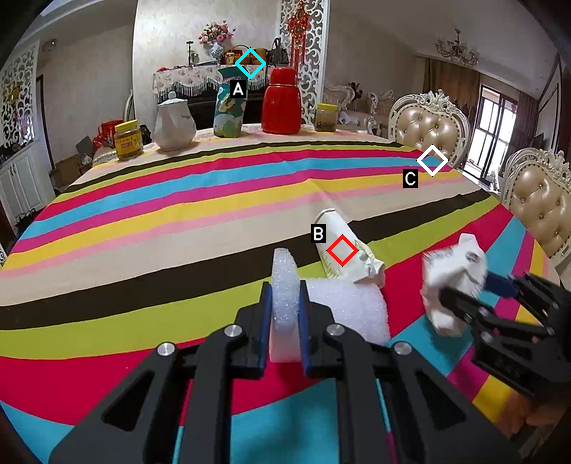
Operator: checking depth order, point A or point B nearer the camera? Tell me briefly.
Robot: The nearer one is point B.
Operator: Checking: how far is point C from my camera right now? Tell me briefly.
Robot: Close to 25.9 inches.
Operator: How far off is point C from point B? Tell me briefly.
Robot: Approximately 29.6 inches.
